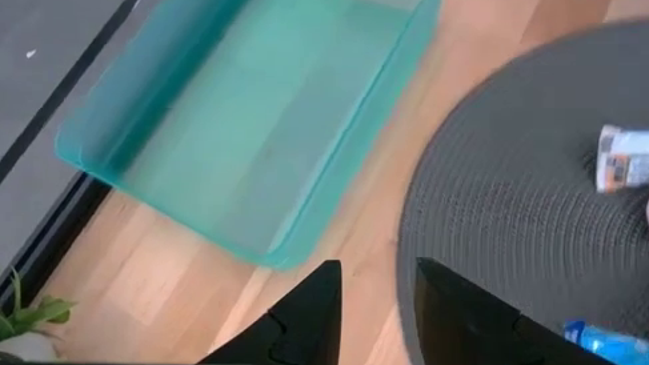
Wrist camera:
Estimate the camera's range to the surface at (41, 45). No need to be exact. 187 cm.
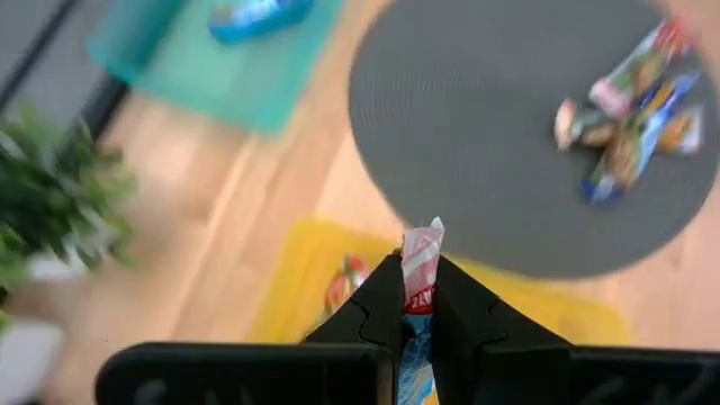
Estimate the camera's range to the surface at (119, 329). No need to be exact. 32 cm.
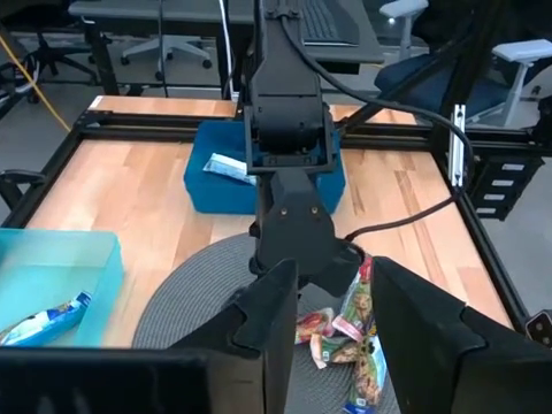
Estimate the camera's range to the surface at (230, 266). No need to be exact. 54 cm.
